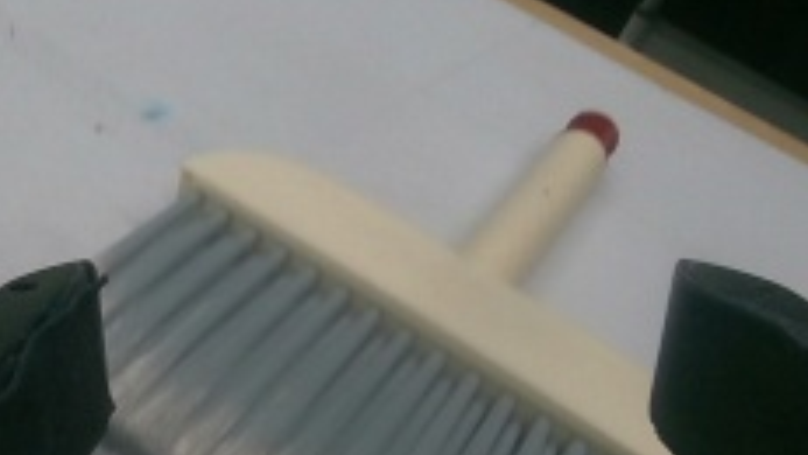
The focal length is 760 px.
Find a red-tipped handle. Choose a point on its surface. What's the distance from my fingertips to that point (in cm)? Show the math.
Where the fingertips would meet: at (380, 327), depth: about 11.2 cm
Red-tipped handle: at (540, 194), depth: about 24.8 cm
Forward = object depth - fingertip depth = 24.8 - 11.2 = 13.6 cm
Right of the fingertips: about 6.3 cm
Down from the fingertips: about -3.5 cm
Total distance = sqrt(forward^2 + right^2 + down^2) = sqrt(13.6^2 + 6.3^2 + (-3.5)^2) = 15.4 cm
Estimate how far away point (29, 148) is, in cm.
22.3
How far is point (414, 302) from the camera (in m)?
0.188
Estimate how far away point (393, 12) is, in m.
0.381
